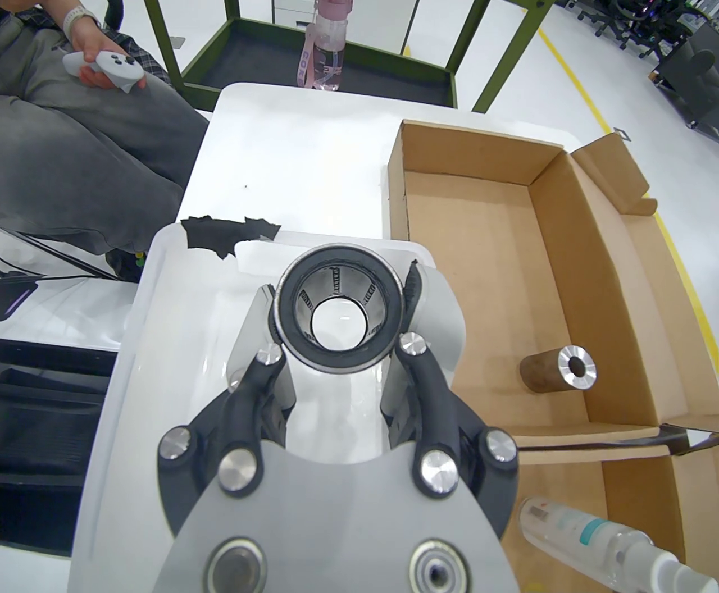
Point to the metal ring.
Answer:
(339, 252)

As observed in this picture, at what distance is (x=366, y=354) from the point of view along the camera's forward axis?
103 millimetres

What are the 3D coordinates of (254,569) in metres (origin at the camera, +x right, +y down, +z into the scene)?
(-0.017, 0.050, 0.043)

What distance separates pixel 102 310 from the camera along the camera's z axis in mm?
469

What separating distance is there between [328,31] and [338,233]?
0.57 meters

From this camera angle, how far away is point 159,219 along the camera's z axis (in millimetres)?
443

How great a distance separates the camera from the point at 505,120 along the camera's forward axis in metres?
0.43

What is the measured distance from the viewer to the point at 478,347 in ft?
0.90

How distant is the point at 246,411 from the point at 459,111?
1.692ft

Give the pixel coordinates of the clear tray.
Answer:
(141, 313)

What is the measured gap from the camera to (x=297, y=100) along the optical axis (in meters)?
0.39

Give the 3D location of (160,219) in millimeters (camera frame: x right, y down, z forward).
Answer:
(-320, -111, 444)

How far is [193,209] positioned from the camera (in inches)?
11.96

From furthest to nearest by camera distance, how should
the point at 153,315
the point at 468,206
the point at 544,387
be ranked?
the point at 468,206 > the point at 544,387 > the point at 153,315

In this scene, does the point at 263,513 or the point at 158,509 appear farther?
the point at 158,509

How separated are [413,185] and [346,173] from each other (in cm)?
8.9

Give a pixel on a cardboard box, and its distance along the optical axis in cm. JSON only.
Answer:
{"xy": [495, 268], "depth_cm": 31.3}

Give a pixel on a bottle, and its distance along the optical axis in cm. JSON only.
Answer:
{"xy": [590, 533], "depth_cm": 15.6}

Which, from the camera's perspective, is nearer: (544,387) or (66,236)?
(544,387)

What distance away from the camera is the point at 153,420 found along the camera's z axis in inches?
8.50
